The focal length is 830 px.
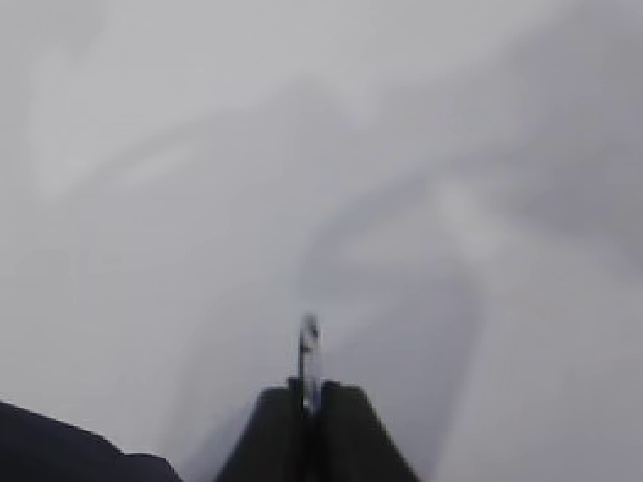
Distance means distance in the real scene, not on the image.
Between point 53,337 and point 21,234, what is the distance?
0.239ft

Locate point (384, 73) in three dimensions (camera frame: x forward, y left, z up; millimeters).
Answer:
(418, -32, 84)

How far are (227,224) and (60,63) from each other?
18.2 cm

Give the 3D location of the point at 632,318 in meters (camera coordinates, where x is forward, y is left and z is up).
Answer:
(0.318, -0.118, -0.030)

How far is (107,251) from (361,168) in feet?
0.47

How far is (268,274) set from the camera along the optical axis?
390mm

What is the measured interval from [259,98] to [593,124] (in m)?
0.17

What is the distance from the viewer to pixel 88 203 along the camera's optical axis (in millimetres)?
455

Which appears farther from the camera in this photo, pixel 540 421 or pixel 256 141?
pixel 256 141

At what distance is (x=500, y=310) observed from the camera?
338mm

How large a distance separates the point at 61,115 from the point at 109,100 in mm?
32

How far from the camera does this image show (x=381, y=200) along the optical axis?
385mm

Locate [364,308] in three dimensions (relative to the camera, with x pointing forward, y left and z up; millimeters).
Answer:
(363, -19, -30)

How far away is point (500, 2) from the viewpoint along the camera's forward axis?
41.1 centimetres

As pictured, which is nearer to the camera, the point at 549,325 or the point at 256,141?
the point at 549,325

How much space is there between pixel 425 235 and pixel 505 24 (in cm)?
11.6

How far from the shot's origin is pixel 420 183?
0.38 metres

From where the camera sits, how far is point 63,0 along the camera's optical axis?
538 millimetres

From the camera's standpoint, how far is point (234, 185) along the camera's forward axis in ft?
1.39

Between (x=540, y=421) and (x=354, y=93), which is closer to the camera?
(x=540, y=421)

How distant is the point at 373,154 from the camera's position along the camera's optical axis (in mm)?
399
